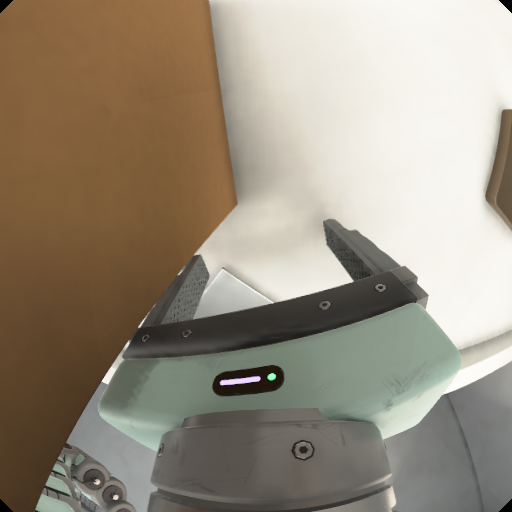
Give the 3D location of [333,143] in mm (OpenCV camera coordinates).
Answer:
(70, -101, 164)

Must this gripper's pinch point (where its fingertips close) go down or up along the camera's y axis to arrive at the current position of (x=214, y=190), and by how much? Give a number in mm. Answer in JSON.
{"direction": "up", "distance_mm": 36}

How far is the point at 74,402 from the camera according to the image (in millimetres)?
24

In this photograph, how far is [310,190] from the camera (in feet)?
0.608

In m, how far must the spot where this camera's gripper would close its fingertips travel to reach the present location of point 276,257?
0.036

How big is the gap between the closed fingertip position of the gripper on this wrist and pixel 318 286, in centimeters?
8.6

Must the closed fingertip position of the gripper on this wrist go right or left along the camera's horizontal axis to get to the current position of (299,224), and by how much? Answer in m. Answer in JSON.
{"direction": "right", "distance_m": 0.035}

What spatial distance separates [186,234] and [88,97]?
66mm

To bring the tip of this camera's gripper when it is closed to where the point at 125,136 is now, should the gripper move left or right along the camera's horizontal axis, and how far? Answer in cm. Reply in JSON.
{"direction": "left", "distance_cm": 4.5}

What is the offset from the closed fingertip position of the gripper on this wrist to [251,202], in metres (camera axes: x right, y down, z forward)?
(-0.011, -0.045, 0.011)

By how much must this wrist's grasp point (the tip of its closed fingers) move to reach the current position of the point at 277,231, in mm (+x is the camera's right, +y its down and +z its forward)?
(14, -18, 20)

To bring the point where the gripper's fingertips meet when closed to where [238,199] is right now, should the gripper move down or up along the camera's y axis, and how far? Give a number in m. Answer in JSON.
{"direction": "up", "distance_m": 0.048}

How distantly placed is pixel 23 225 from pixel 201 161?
0.100 m

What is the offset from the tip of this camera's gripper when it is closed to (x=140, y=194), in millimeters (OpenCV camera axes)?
(-42, -13, -129)

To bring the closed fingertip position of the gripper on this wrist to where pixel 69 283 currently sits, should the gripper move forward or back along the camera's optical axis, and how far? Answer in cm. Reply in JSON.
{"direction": "back", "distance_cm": 15.5}

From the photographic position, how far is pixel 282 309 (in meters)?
0.071

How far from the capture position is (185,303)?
13.6 centimetres

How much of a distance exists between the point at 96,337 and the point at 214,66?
0.205 m

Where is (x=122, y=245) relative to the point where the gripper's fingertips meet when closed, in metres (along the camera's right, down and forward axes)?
(-0.042, 0.003, -0.137)

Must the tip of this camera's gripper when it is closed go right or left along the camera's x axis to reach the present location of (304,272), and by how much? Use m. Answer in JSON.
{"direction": "right", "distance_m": 0.045}
